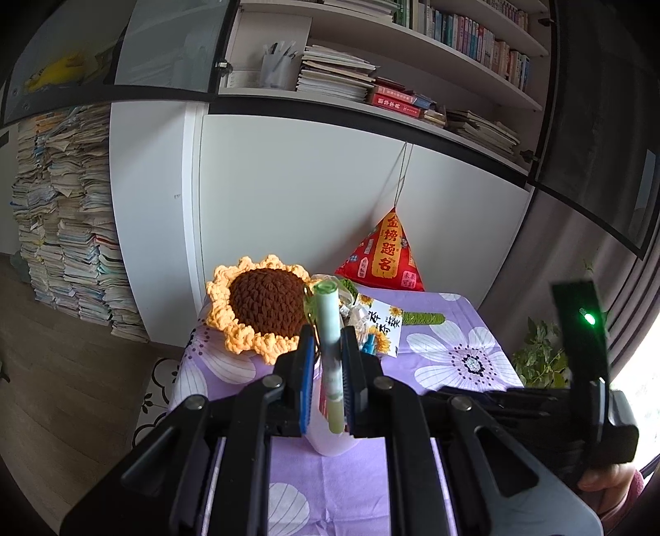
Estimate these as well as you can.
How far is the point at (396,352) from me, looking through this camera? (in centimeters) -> 37 cm
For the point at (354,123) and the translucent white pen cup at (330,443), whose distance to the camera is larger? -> the point at (354,123)
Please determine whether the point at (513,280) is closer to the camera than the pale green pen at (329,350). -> no
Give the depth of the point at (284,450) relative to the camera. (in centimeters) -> 23 cm
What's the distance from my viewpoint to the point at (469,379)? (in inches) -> 14 in
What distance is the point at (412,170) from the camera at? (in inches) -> 24 in
